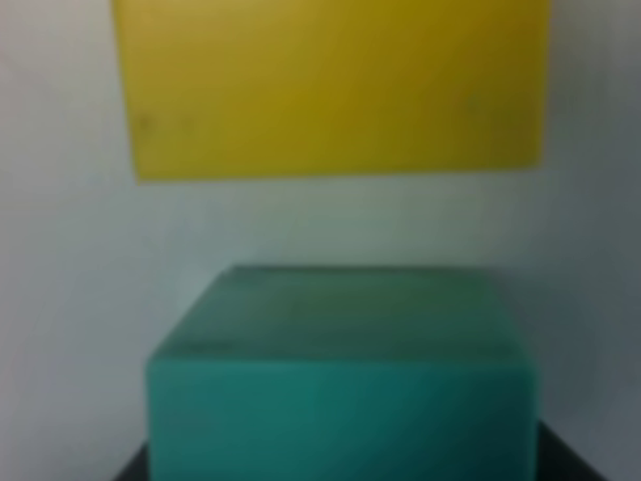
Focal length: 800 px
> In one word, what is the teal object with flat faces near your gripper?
Block
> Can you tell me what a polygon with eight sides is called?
An octagon
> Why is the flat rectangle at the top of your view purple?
It isn't purple; it's yellow.
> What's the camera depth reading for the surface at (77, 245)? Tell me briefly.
The surface at (77, 245) sits about 11.7 centimeters away.
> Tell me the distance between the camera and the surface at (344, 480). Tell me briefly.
That's 9.4 centimeters.
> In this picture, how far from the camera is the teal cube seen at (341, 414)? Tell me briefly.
The depth is 9.2 centimeters.
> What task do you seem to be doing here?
Picking up or placing a block
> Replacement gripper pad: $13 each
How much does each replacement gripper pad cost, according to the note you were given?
Each replacement gripper pad costs $13.
